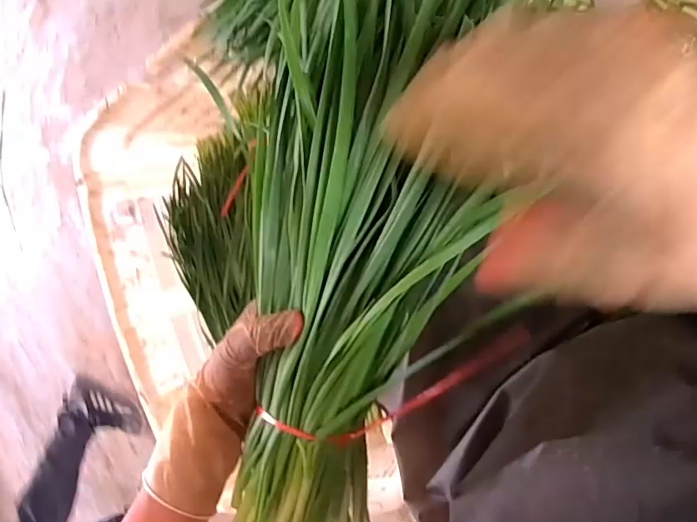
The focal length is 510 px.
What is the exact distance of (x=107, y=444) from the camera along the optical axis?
1504mm

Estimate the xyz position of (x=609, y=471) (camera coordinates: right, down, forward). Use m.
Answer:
(0.127, 0.102, 0.213)

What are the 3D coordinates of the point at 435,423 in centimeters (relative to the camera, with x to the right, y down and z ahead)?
(7.8, 15.0, 45.1)

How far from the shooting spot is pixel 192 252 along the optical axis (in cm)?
90.8

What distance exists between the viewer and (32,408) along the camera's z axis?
199.3 cm

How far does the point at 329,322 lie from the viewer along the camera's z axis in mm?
305

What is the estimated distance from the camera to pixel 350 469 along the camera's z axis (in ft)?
1.114

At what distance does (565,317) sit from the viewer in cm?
41.3

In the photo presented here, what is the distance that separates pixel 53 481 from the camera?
1.100m

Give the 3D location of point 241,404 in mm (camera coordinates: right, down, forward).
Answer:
(-78, 99, 349)

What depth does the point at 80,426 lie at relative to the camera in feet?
4.228

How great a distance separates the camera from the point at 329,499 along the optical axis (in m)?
0.329
